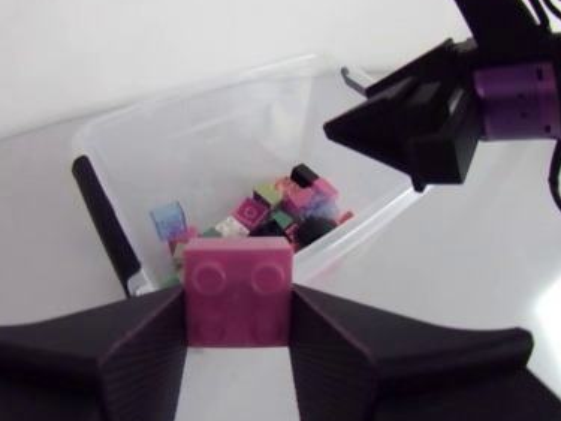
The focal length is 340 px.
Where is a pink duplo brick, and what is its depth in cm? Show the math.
Pixel: (240, 277)
Endpoints: (184, 292), (290, 292)
Size in pixels = 290 - 184 = 106 px
Physical size ≈ 3.0 cm
Distance = focal length * physical size / size in pixels = 340 * 3.0 / 106 = 9.6 cm
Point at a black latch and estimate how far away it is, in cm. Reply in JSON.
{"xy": [105, 226], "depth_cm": 18.5}
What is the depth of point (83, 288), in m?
0.347
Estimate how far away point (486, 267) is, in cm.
36.8
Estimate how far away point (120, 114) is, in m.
0.261
